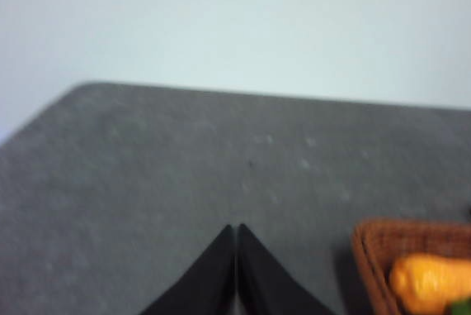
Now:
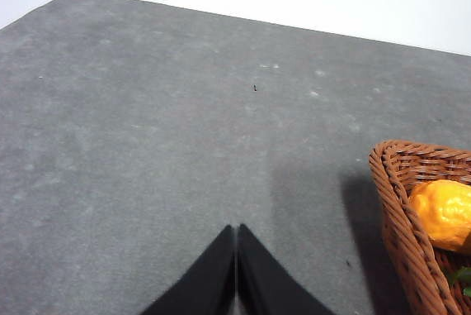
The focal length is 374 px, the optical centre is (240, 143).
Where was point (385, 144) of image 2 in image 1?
[364, 223]
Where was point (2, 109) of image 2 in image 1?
[23, 211]
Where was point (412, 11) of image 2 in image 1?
[392, 74]
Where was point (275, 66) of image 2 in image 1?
[269, 139]
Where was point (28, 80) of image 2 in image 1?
[45, 179]
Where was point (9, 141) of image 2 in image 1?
[30, 243]
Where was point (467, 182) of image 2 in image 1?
[443, 251]
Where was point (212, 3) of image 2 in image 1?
[208, 82]
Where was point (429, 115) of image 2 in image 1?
[415, 176]
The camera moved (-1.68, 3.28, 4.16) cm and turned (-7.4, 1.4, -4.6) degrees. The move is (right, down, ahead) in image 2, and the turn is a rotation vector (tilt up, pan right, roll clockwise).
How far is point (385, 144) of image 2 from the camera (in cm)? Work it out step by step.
In image 1: (364, 223)
Lens distortion: small
With the camera's turn undone = (364, 223) rotated by (7.4, -1.4, 4.6) degrees = (347, 182)
Shift in x = 347 - 385 = -38 px
Pixels from centre = 347 - 240 = 107 px
Depth = (focal length × move right - pixels from centre × move ahead) / shift = (374 × (-1.68) - 107 × 4.16) / (-38) = (-628.32 - 445.12) / (-38) = -1073.44 / (-38) = 28.2 cm
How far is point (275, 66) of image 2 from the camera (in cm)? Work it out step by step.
In image 1: (269, 139)
Lens distortion: small
With the camera's turn undone = (269, 139) rotated by (7.4, -1.4, 4.6) degrees = (262, 92)
Shift in y = 92 - 66 = 26 px
Pixels from centre = 92 - 143 = -51 px
Depth = (focal length × move down - pixels from centre × move ahead) / shift = (374 × 3.28 - (-51) × 4.16) / 26 = (1226.72 - (-212.16)) / 26 = 1438.88 / 26 = 55.3 cm
